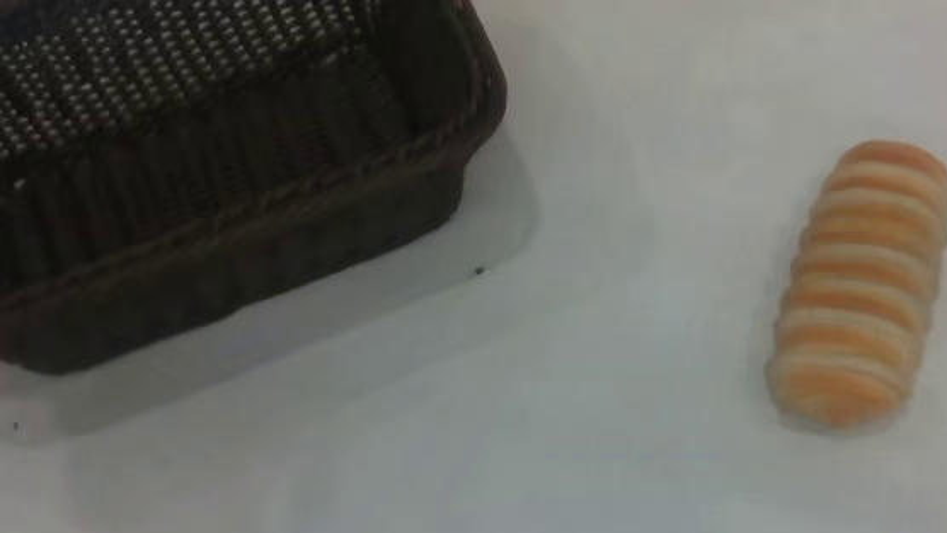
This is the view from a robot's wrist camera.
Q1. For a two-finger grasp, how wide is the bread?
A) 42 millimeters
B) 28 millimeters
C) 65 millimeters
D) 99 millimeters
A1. C

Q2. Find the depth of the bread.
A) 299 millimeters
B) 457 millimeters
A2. B

